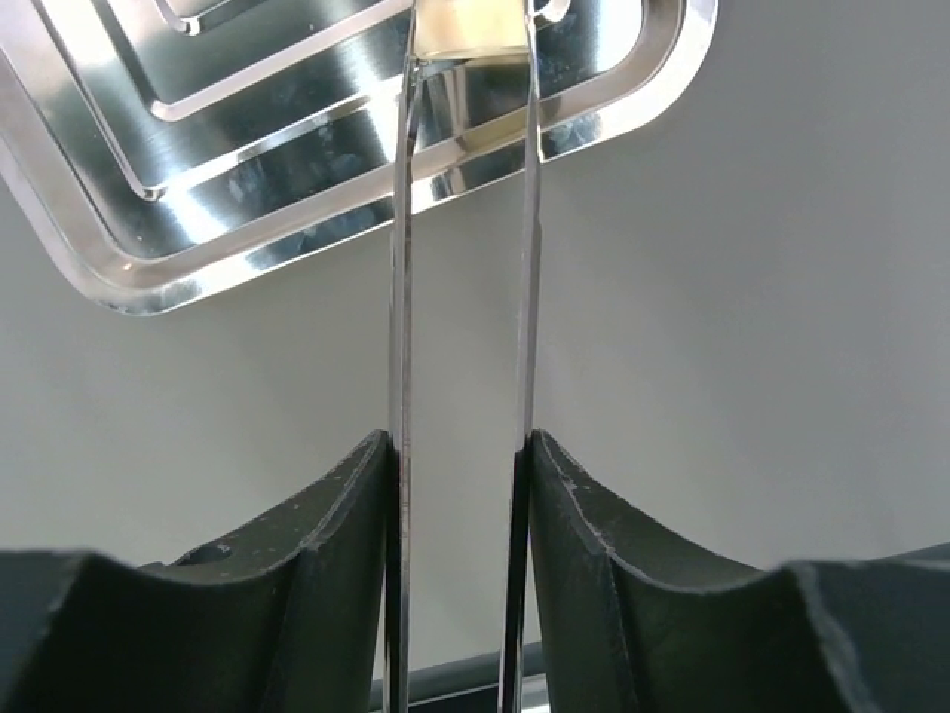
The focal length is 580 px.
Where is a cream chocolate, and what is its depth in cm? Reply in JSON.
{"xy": [468, 27], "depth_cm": 18.8}
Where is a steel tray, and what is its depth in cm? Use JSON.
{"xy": [223, 223], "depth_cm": 22.6}
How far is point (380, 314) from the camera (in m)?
0.233
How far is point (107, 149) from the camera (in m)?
0.221
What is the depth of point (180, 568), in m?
0.063
